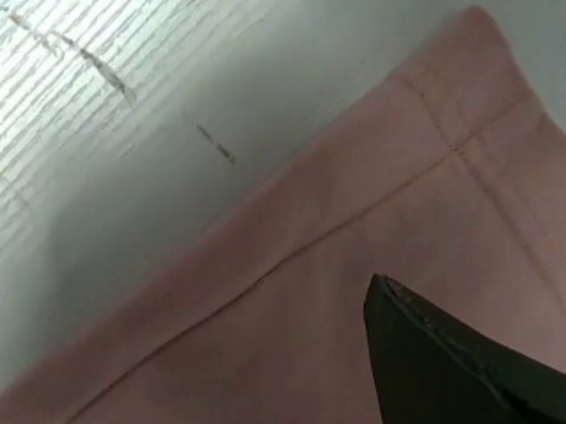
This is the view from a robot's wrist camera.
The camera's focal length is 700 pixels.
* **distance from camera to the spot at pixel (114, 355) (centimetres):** 18
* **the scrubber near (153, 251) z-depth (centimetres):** not visible
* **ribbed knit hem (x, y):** ribbed knit hem not found
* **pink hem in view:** yes
